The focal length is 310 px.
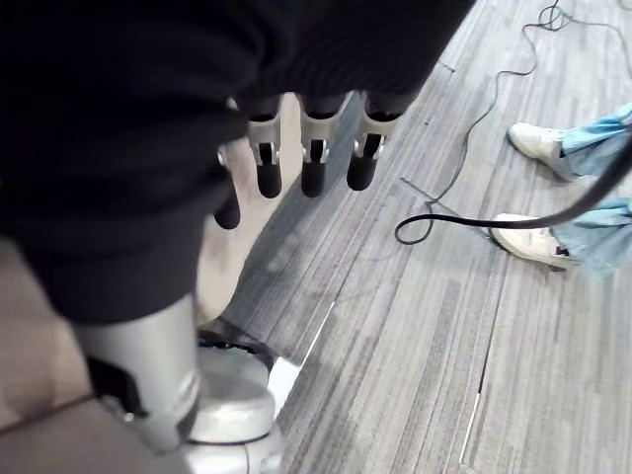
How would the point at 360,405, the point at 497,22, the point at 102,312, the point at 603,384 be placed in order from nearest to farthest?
1. the point at 102,312
2. the point at 360,405
3. the point at 603,384
4. the point at 497,22

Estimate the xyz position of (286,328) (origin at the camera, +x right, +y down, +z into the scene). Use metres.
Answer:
(-0.037, 0.121, 0.508)

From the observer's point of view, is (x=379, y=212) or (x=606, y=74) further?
(x=606, y=74)

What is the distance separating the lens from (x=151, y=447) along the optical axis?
94mm

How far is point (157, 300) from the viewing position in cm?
6.4

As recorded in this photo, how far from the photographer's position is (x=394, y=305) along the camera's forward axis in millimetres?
576

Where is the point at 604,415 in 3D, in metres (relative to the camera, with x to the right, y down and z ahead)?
(0.585, 0.319, 0.608)

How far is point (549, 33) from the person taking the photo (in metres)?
1.120

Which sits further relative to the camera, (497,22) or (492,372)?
(497,22)

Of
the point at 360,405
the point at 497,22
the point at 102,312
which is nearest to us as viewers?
the point at 102,312

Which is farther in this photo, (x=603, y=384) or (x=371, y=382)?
(x=603, y=384)

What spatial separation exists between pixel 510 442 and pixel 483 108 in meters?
0.818

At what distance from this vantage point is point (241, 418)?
0.251 m

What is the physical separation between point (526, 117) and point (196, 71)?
1.136m

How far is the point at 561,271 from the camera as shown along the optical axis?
721 mm

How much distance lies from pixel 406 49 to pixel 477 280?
2.224ft

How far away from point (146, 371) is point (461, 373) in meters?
0.609

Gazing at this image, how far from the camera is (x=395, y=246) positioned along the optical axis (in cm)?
62.9

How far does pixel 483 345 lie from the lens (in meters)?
0.595

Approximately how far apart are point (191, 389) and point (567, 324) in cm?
83.5

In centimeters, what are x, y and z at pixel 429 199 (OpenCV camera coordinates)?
(27.1, -12.4, 70.2)

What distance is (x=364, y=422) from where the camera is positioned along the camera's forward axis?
0.488 metres

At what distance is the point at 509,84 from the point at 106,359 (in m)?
1.211
